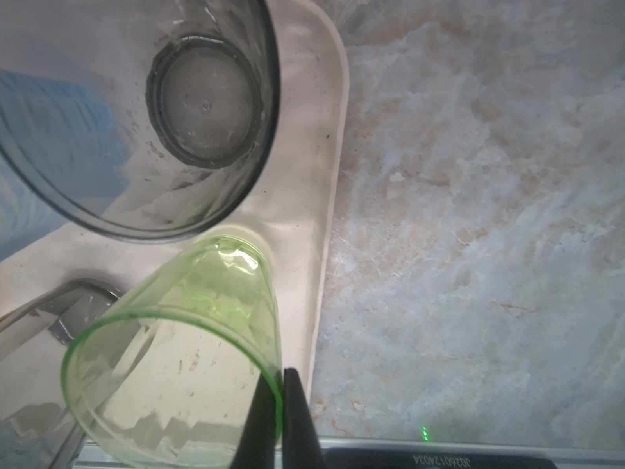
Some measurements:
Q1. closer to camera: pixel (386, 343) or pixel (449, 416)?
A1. Pixel (386, 343).

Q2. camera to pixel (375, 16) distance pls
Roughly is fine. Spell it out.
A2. One hundred twenty-seven millimetres.

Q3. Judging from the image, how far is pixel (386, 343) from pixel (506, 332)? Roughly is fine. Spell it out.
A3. Eighty-three millimetres.

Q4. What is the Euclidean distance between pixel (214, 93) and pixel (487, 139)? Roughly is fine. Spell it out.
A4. One hundred forty-five millimetres.

